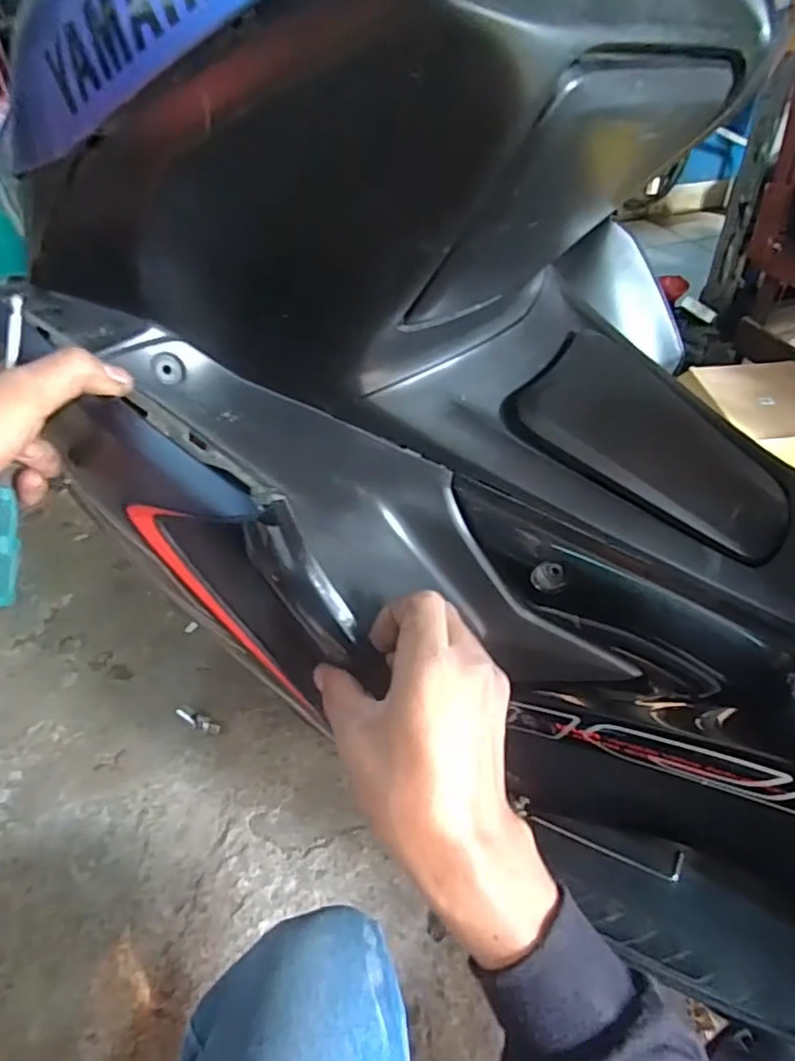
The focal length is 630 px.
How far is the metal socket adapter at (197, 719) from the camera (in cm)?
92.3
